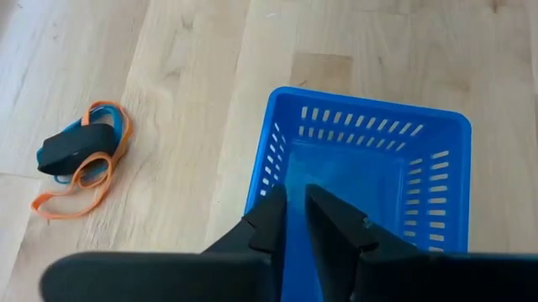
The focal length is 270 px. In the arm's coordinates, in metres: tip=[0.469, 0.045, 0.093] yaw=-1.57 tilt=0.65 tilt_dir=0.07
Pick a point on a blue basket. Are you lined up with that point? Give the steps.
Blue basket: pixel (382, 151)
Going straight down, the gripper lands at: (292, 217)
Offset right in the picture ≈ 0.067 m
Offset up in the picture ≈ 0.047 m
Picture right, in the arm's axes = (cos(yaw), sin(yaw)) = (cos(-1.57), sin(-1.57)) = (0.001, -1.000)
Picture up, in the arm's axes = (-sin(yaw), cos(yaw)) = (1.000, 0.001)
Move = offset right * picture right + offset up * picture up = 0.067 * (0.001, -1.000) + 0.047 * (1.000, 0.001) = (0.047, -0.067) m
Goal = tip + move = (0.469, 0.045) + (0.047, -0.067) = (0.516, -0.022) m
Length of the move = sqrt(0.047^2 + (-0.067)^2) = 0.082 m
Lined up (within 0.02 m)? 0.082 >= 0.02, so no
